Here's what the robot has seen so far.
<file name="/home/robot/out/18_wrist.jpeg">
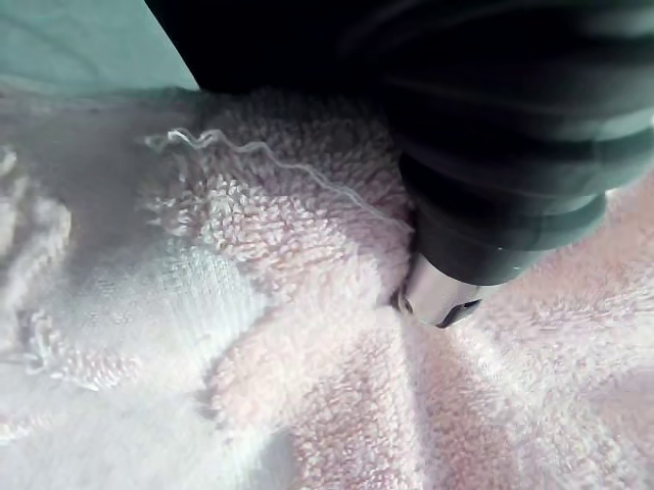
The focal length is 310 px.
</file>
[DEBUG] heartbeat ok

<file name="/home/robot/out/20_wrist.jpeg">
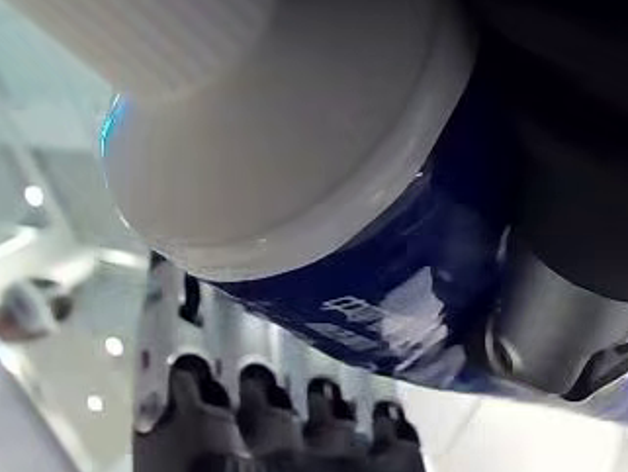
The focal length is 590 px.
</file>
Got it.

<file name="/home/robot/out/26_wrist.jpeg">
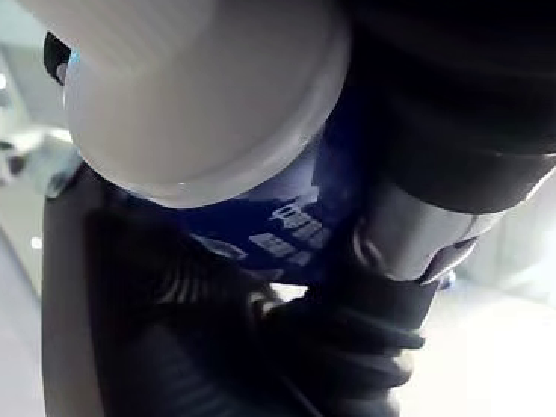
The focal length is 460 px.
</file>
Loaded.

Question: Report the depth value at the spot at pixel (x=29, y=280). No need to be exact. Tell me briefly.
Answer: Estimated at 19 in.

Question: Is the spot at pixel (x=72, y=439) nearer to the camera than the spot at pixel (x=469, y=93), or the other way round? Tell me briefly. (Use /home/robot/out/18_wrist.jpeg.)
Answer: It looks like the spot at pixel (x=469, y=93) is nearer.

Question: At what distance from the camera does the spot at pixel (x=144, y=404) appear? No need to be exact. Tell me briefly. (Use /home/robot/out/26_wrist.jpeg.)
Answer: Looks like 4 in.

